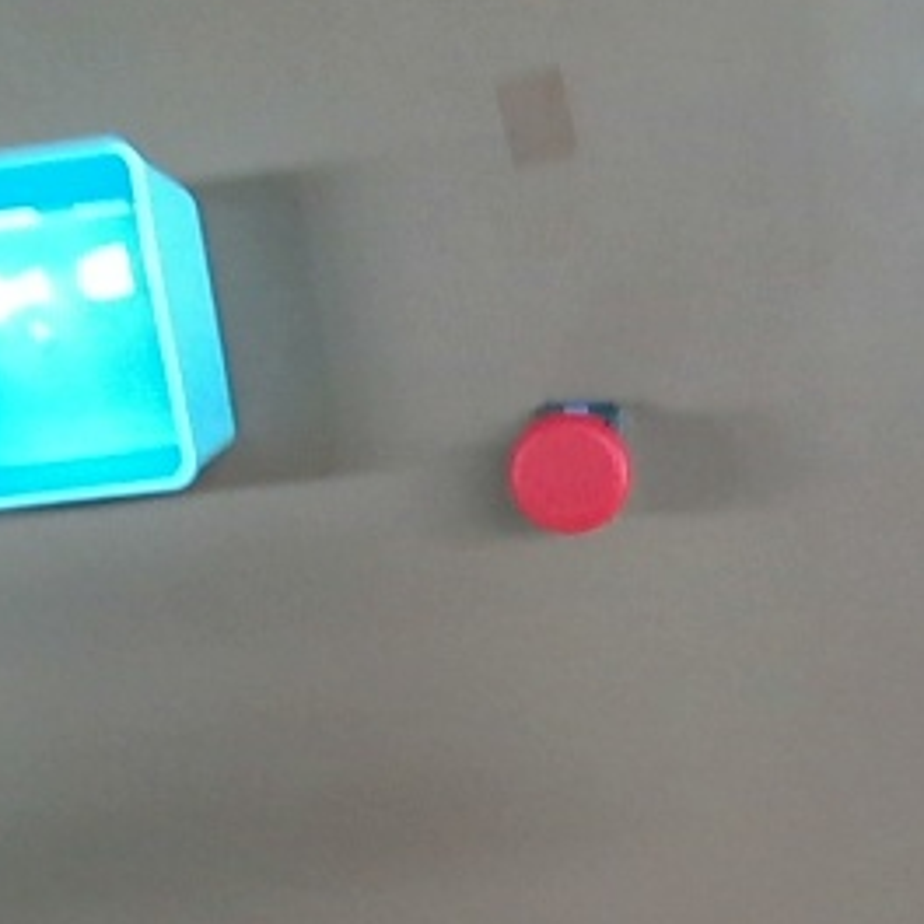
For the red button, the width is 1.5 in.
